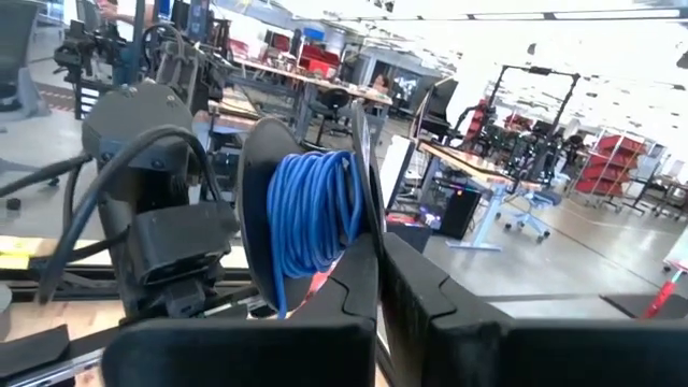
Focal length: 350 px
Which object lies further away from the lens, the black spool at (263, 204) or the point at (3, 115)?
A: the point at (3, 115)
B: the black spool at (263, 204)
A
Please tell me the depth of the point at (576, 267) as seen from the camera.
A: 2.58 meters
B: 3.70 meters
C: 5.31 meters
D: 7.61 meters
B
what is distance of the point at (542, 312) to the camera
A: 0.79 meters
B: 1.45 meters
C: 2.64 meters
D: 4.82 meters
C
